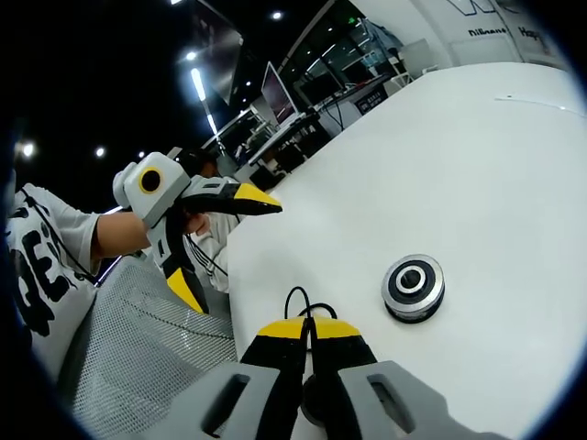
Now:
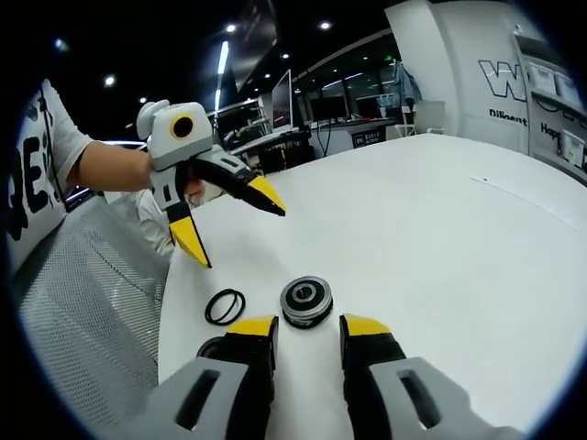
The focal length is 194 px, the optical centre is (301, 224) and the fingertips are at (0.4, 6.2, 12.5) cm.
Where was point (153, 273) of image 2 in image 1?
[215, 312]
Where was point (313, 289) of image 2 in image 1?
[421, 272]
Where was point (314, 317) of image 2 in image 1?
[430, 305]
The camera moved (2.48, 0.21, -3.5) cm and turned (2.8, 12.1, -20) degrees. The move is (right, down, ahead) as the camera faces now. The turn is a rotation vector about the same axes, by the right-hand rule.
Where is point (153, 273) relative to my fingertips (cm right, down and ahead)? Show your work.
Same point in image 1: (215, 312)
Lens distortion: too large to triangulate
Depth ≈ 23.5 cm
Right of the camera ≈ -23.5 cm
Down from the camera ≈ 7.8 cm
From the fingertips = (right, down, depth) - fingertips = (-23.5, 7.8, 23.5) - (0.4, 6.2, 12.5) = (-23.9, 1.6, 11.0) cm
Would the fingertips close on that exact spot? no
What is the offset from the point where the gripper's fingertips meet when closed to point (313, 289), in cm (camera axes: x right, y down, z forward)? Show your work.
Same point in image 1: (421, 272)
Lens distortion: too large to triangulate
Depth ≈ 14.6 cm
Right of the camera = (x - centre x) · depth / focal length = (313 - 301) · 14.6 / 194 = 0.9 cm
Down from the camera = (y - centre y) · depth / focal length = (289 - 224) · 14.6 / 194 = 4.9 cm
From the fingertips = (right, down, depth) - fingertips = (0.9, 4.9, 14.6) - (0.4, 6.2, 12.5) = (0.5, -1.3, 2.1) cm
Would the fingertips close on that exact spot? no
